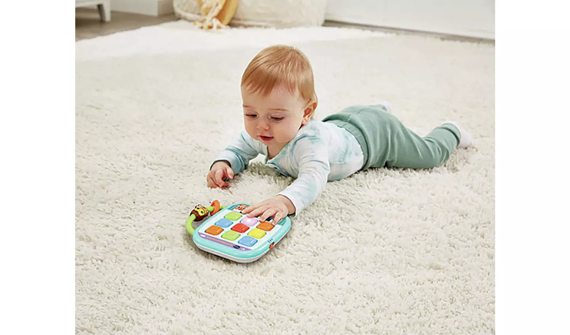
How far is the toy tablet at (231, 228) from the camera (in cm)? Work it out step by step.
Edge pixels: (189, 214), (279, 241)
Physical size ≈ 15.9 cm
Apparent size = √((279 - 189)² + (241 - 214)²) = 94 px
Focal length ≈ 530 px
Distance = focal length × physical size / apparent size = 530 × 15.9 / 94 = 89.6 cm
